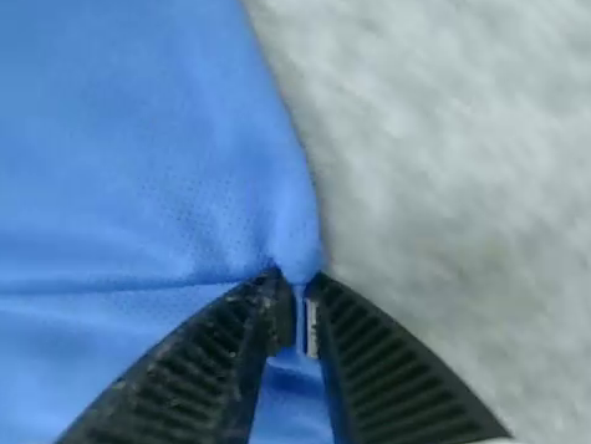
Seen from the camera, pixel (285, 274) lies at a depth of 12.3 centimetres.
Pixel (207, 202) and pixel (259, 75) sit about 2.9 centimetres from each other.
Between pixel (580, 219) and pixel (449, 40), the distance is 4.8 centimetres.
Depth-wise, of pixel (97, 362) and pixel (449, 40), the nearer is pixel (449, 40).
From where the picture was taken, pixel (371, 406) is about 9.1 centimetres away.
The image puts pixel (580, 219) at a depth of 11.7 centimetres.
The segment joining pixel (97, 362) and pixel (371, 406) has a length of 7.2 centimetres.
